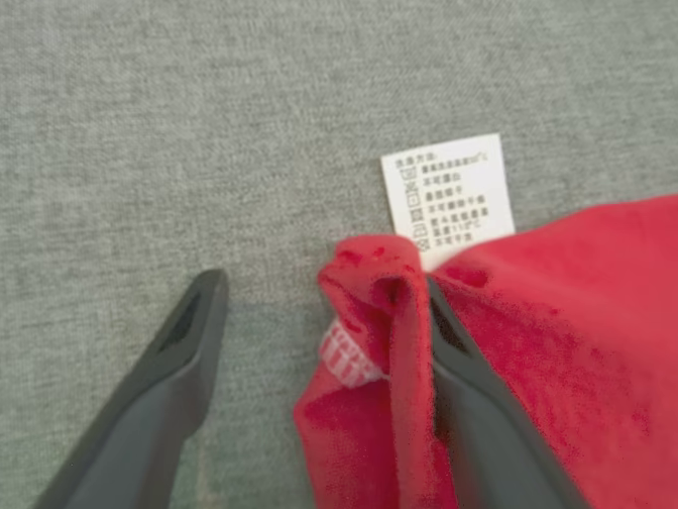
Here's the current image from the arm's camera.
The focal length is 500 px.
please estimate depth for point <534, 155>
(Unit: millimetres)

About 116 millimetres from the camera.

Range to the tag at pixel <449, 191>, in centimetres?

The tag at pixel <449, 191> sits about 10.9 centimetres away.

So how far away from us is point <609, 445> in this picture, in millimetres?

About 99 millimetres.

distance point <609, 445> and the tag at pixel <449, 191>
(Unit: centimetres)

Looks like 5.9 centimetres.

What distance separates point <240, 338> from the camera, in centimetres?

Estimated at 9.2 centimetres.

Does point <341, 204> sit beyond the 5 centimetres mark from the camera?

Yes.

